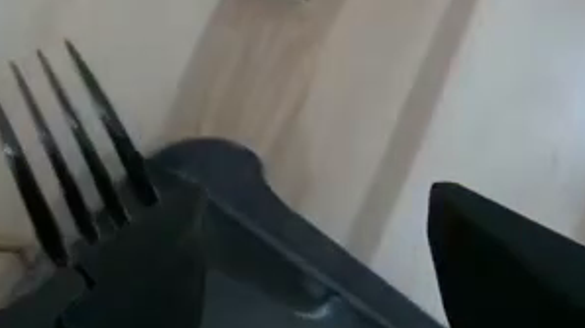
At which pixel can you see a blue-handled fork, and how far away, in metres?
[93, 160], 0.209 metres

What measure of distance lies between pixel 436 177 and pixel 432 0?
75mm

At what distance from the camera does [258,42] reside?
23.2cm

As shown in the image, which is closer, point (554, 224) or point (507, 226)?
point (507, 226)

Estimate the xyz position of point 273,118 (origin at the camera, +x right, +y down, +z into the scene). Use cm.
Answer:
(-0.7, -1.7, 23.8)

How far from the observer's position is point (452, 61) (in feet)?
0.896

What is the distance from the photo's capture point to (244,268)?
23.8 cm

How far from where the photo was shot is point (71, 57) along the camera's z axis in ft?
0.663

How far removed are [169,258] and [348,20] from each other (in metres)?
0.186

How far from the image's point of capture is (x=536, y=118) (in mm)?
298

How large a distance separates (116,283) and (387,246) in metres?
0.206

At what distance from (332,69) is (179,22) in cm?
6.4

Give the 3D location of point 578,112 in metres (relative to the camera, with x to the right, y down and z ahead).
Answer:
(0.137, -0.025, 0.311)

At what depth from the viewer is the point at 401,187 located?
0.878 feet

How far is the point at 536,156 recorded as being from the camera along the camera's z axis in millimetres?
300

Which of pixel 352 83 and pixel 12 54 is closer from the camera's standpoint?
pixel 12 54

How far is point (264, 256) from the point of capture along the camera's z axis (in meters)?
0.241
